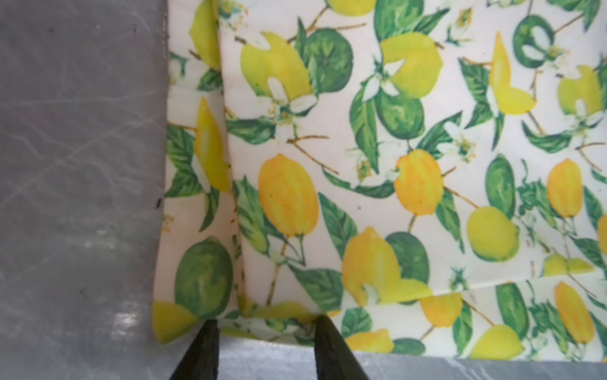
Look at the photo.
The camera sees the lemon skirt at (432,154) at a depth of 0.113 metres.
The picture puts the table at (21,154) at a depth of 0.073 metres.
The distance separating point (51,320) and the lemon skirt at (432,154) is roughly 0.151 metres.
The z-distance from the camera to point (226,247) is 0.093 metres.
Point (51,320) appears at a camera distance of 0.082 metres.
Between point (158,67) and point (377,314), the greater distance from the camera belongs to point (377,314).
